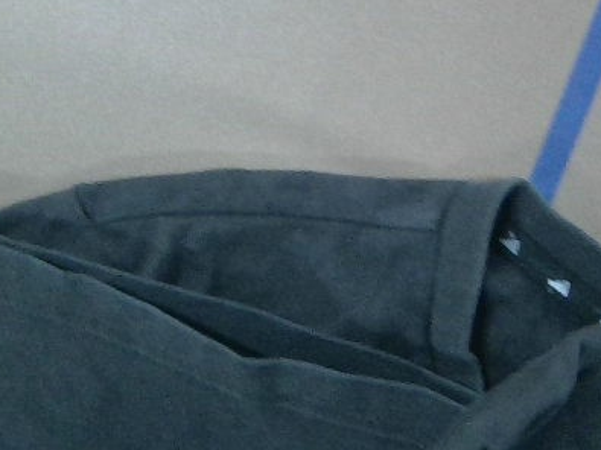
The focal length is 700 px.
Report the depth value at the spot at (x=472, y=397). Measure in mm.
232 mm
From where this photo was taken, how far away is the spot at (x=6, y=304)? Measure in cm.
23.8 cm
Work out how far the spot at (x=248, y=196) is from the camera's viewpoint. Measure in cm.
23.1 cm
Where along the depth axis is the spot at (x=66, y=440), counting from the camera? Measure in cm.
25.5 cm
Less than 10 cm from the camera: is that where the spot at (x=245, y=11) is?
no
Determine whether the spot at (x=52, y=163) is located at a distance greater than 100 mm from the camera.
yes
